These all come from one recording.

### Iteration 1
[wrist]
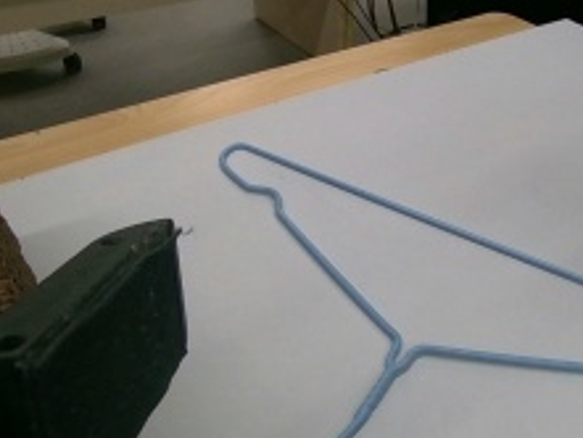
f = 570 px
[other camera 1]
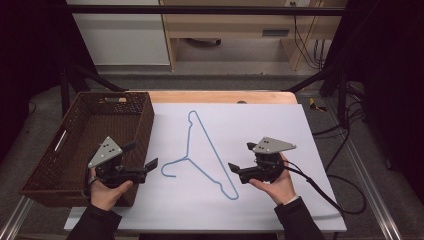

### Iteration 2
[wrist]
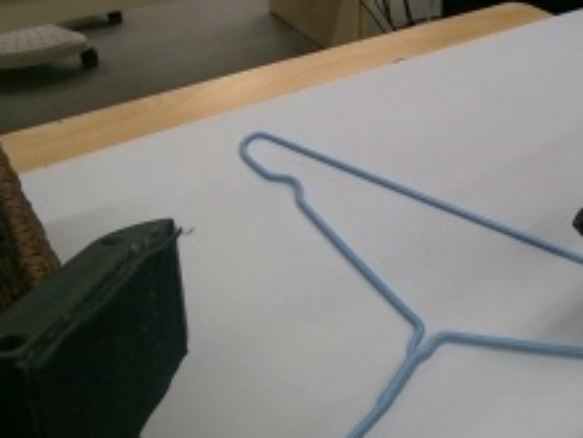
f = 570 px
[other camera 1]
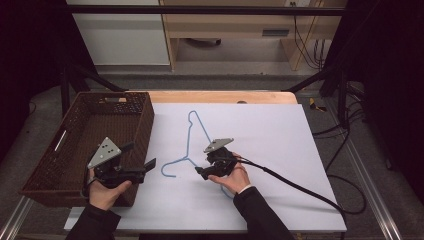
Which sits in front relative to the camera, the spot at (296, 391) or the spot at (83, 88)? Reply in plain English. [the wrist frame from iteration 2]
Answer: The spot at (296, 391), I think.

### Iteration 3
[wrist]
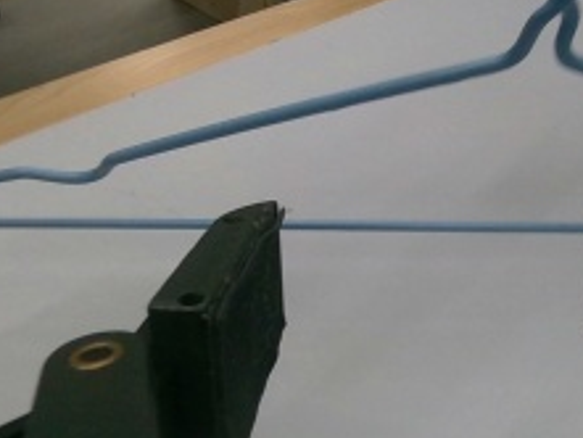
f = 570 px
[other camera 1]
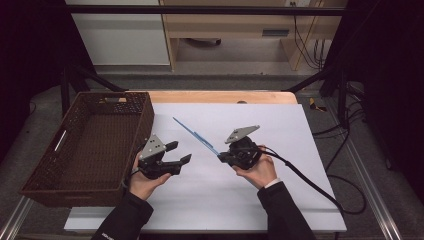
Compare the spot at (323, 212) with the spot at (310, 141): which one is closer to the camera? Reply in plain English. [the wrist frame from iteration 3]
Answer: That's the spot at (323, 212).
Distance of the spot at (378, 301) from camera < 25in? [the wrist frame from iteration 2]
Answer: Yes.
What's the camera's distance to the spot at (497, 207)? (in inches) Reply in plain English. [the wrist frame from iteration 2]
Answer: The depth is 14.4in.
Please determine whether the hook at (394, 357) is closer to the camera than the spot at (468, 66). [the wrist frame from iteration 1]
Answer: Yes.
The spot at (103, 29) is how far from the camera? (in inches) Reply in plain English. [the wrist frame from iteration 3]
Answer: The camera is 71.0in from the spot at (103, 29).
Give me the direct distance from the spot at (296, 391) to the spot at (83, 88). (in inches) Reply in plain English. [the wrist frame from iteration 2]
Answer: Roughly 63.9in in a straight line.
